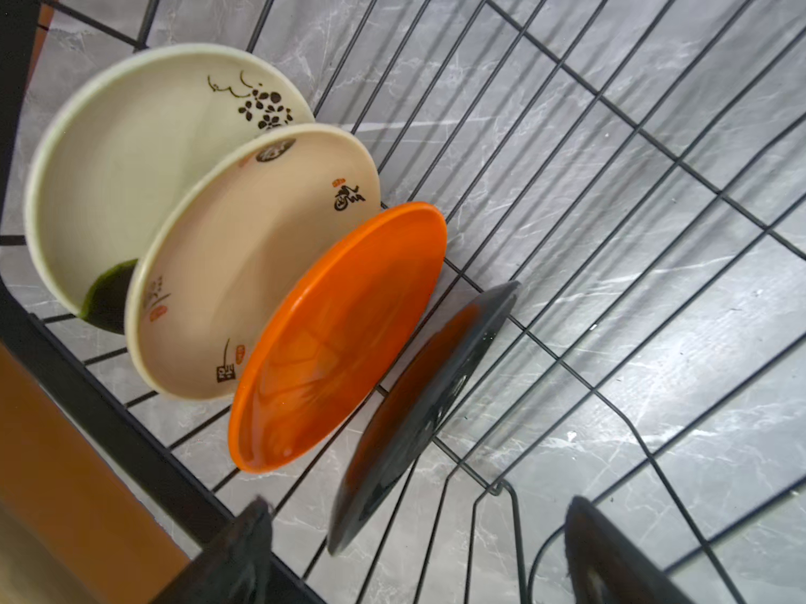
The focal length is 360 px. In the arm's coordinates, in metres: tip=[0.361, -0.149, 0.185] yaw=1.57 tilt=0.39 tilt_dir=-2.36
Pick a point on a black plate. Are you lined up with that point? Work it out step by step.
Black plate: at (419, 399)
Where the gripper would land: (482, 344)
Offset right in the image ≈ -0.008 m
Offset up in the image ≈ 0.019 m (measured parallel to the ground, though from here the point appears below the landing spot)
Image right, in the arm's axes = (cos(yaw), sin(yaw)) = (cos(1.57), sin(1.57)) = (0.001, 1.000)
Image up, in the arm's axes = (-sin(yaw), cos(yaw)) = (-1.000, 0.001)
Move = offset right * image right + offset up * image up = -0.008 * (0.001, 1.000) + 0.019 * (-1.000, 0.001) = (-0.019, -0.008) m
Target = tip + move = (0.361, -0.149) + (-0.019, -0.008) = (0.342, -0.157) m
Distance to move = sqrt((-0.019)^2 + (-0.008)^2) = 0.021 m
Lined up (within 0.02 m)? 0.021 >= 0.02, so no
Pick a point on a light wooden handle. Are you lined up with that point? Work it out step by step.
Light wooden handle: at (2, 586)
Where the gripper would land: (482, 344)
Offset right in the image ≈ -0.119 m
Offset up in the image ≈ -0.026 m
Image right, in the arm's axes = (cos(yaw), sin(yaw)) = (cos(1.57), sin(1.57)) = (0.001, 1.000)
Image up, in the arm's axes = (-sin(yaw), cos(yaw)) = (-1.000, 0.001)
Move = offset right * image right + offset up * image up = -0.119 * (0.001, 1.000) + (-0.026) * (-1.000, 0.001) = (0.026, -0.119) m
Target = tip + move = (0.361, -0.149) + (0.026, -0.119) = (0.387, -0.268) m
Distance to move = sqrt(0.026^2 + (-0.119)^2) = 0.122 m
Lined up (within 0.02 m)? 0.122 >= 0.02, so no
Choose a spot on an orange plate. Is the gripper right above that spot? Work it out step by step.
Orange plate: at (341, 326)
Where the gripper would land: (482, 344)
Offset right in the image ≈ -0.065 m
Offset up in the image ≈ 0.027 m
Image right, in the arm's axes = (cos(yaw), sin(yaw)) = (cos(1.57), sin(1.57)) = (0.001, 1.000)
Image up, in the arm's axes = (-sin(yaw), cos(yaw)) = (-1.000, 0.001)
Move = offset right * image right + offset up * image up = -0.065 * (0.001, 1.000) + 0.027 * (-1.000, 0.001) = (-0.027, -0.065) m
Target = tip + move = (0.361, -0.149) + (-0.027, -0.065) = (0.334, -0.214) m
Distance to move = sqrt((-0.027)^2 + (-0.065)^2) = 0.070 m
Lined up (within 0.02 m)? 0.070 >= 0.02, so no
